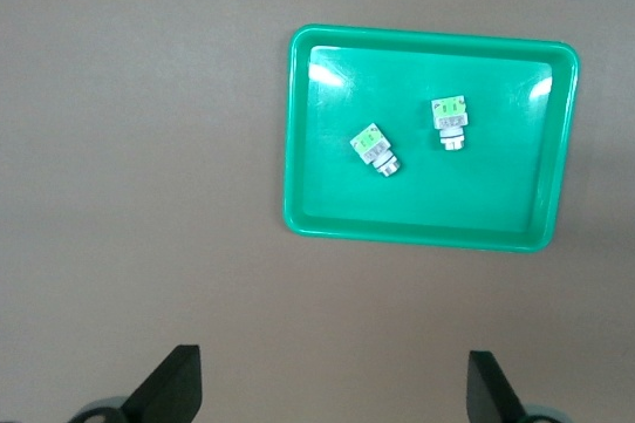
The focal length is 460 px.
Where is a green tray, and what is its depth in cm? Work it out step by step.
Pixel: (489, 195)
Edge pixels: (287, 127), (566, 149)
Span in pixels = √((566 − 287)² + (149 − 127)²) = 280 px
True span ≈ 33.6 cm
Distance from the camera = focal length × true span / span in pixels = 460 × 33.6 / 280 = 55.2 cm
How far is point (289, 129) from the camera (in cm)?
54.8
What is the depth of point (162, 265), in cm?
61.4
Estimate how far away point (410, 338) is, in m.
0.63
